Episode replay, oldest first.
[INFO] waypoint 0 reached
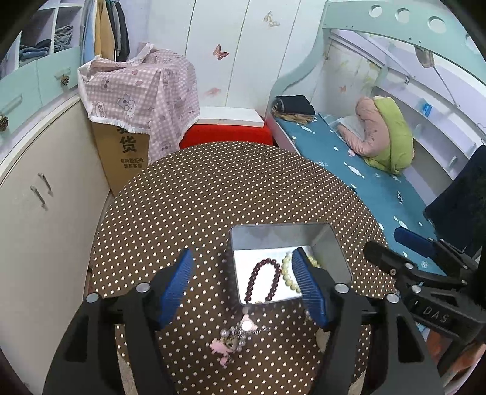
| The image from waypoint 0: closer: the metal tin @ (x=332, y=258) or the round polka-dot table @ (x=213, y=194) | the metal tin |
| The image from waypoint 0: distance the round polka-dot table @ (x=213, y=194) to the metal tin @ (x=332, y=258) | 230 mm |
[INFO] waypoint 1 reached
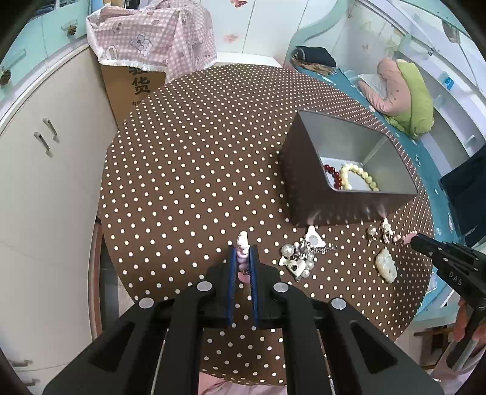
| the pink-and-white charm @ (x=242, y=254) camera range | 121 mm |
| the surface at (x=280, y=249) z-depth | 166 mm |
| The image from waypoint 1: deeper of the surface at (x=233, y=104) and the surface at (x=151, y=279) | the surface at (x=233, y=104) |
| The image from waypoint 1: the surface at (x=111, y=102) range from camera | 747 mm |
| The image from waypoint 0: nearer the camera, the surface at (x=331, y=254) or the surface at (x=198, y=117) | the surface at (x=331, y=254) |
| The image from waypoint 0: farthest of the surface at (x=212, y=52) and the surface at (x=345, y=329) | the surface at (x=212, y=52) |
